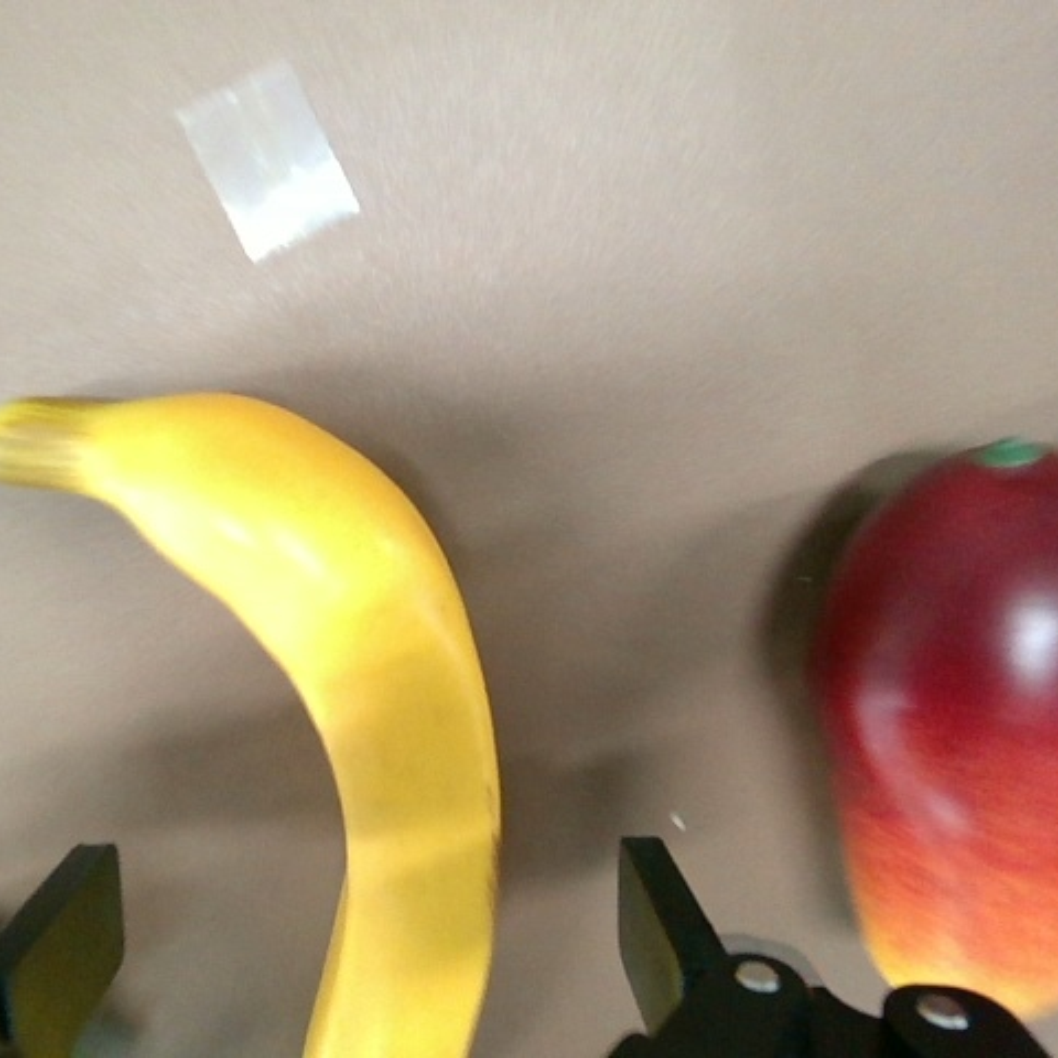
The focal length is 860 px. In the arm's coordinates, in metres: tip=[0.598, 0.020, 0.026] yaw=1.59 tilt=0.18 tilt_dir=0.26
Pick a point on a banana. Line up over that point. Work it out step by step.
Banana: at (355, 662)
Where the gripper would land: (374, 861)
Offset right in the image ~ -0.002 m
Offset up in the image ~ 0.043 m
Image right, in the arm's axes = (cos(yaw), sin(yaw)) = (cos(1.59), sin(1.59)) = (-0.019, 1.000)
Image up, in the arm's axes = (-sin(yaw), cos(yaw)) = (-1.000, -0.019)
Move = offset right * image right + offset up * image up = -0.002 * (-0.019, 1.000) + 0.043 * (-1.000, -0.019) = (-0.043, -0.003) m
New position = tip + move = (0.598, 0.020) + (-0.043, -0.003) = (0.555, 0.017) m
Length of the move = sqrt((-0.043)**2 + (-0.003)**2) = 0.043 m
Lined up before the move (within 0.02 m)? 0.043 >= 0.02, so no
